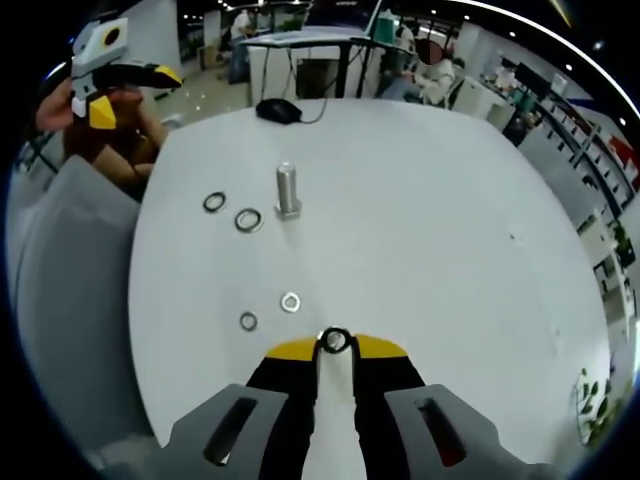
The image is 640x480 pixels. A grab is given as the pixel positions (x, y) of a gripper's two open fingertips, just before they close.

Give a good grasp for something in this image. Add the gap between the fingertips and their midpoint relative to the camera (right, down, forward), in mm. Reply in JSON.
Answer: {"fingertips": [[257, 196], [317, 187]], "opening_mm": 66, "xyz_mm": [-43, -56, 220]}

